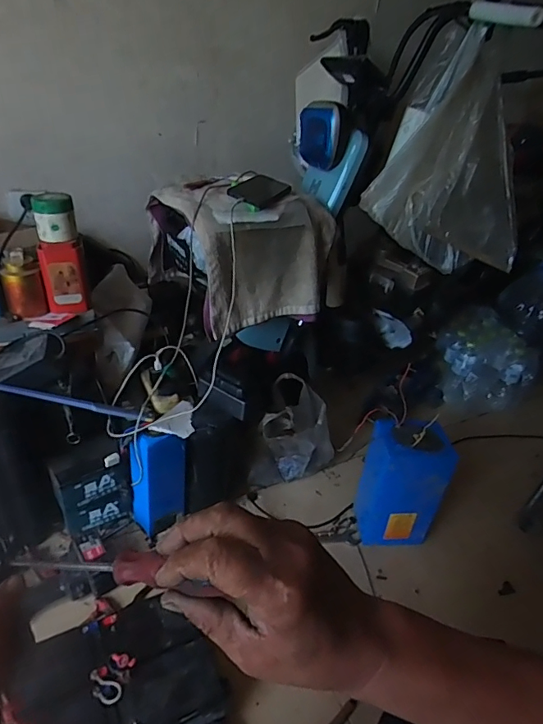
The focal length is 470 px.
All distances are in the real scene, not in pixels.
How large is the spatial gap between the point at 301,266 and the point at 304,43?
611mm

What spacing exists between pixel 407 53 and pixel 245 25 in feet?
1.362

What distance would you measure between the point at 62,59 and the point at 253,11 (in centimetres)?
44.4

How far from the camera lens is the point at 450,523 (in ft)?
3.766

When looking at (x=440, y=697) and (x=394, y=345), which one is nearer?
(x=440, y=697)

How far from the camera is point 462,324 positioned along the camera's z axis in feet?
5.190

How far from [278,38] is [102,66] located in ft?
1.373

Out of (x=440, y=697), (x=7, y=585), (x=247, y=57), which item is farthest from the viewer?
(x=247, y=57)

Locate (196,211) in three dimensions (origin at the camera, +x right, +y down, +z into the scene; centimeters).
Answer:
(-13.8, -27.6, 86.1)

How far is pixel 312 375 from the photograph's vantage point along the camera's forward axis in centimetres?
130.2

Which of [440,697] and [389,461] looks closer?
[440,697]

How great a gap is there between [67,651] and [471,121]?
44.97 inches

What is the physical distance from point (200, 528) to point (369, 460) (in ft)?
2.702

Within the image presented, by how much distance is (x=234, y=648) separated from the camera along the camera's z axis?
29.4 centimetres

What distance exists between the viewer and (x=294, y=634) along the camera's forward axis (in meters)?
0.268

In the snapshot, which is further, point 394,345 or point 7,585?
point 394,345

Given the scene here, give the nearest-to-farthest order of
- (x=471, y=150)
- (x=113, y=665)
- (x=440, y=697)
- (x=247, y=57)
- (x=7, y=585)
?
(x=440, y=697) < (x=7, y=585) < (x=113, y=665) < (x=471, y=150) < (x=247, y=57)

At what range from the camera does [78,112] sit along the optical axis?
1.117 metres

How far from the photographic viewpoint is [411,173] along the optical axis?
92.1cm

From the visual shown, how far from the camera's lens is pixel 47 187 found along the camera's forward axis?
1.160 m

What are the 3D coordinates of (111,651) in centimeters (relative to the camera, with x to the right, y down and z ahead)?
(-25.8, 46.6, 75.6)

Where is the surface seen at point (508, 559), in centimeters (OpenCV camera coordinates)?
(54.1, 44.9, 106.8)

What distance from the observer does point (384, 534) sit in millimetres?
1053
